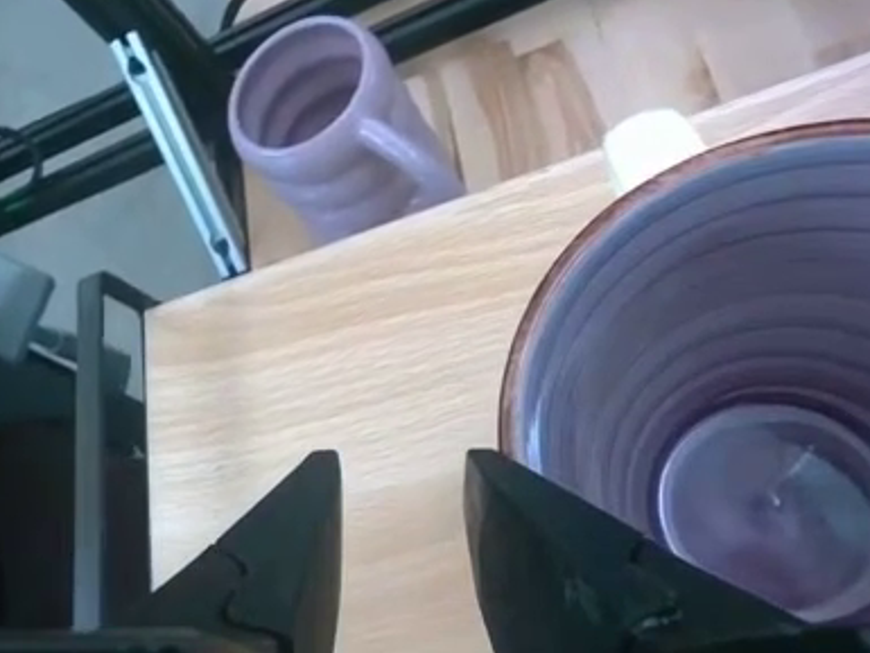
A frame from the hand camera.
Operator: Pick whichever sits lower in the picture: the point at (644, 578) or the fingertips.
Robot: The point at (644, 578)
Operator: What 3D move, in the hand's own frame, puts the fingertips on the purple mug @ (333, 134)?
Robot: Left: 10 mm, up: 31 mm, forward: 248 mm
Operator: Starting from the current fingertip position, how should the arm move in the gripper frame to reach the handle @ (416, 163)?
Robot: Right: 27 mm, up: 19 mm, forward: 240 mm
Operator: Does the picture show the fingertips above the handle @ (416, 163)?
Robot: No
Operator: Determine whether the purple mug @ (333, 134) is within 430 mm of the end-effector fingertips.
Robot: Yes
